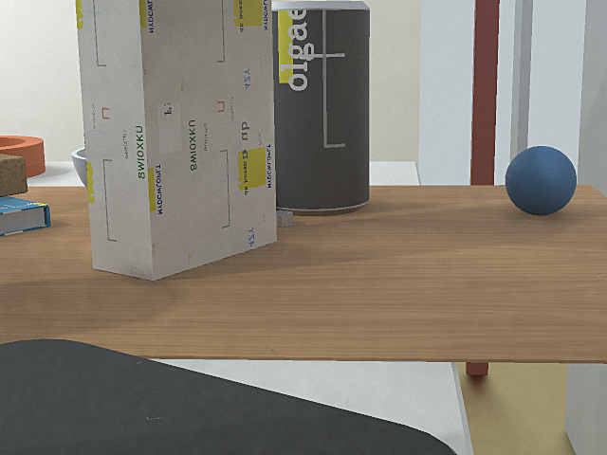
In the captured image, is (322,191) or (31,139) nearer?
(322,191)

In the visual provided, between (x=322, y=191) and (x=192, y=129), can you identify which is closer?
(x=192, y=129)

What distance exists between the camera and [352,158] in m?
0.533

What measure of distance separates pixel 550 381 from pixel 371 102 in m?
1.547

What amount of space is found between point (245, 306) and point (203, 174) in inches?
3.20

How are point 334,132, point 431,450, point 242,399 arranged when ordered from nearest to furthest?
point 431,450 < point 242,399 < point 334,132

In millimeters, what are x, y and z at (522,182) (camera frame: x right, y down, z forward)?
(122, -25, 513)

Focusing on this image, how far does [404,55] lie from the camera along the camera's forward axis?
100.6 cm

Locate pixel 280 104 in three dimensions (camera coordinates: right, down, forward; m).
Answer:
(-0.013, -0.070, 0.524)

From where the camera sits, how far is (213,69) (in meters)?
0.419

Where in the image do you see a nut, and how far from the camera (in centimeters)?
(284, 219), 50.7 centimeters

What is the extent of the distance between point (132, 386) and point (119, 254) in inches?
6.14

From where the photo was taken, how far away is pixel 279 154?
53.1 centimetres

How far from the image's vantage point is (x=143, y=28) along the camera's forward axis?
38.1 centimetres

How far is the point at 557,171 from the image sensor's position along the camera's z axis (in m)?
0.508

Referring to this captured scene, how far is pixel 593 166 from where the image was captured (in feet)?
5.925

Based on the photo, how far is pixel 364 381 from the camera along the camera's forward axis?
29.1 centimetres

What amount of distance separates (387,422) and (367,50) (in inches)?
13.12
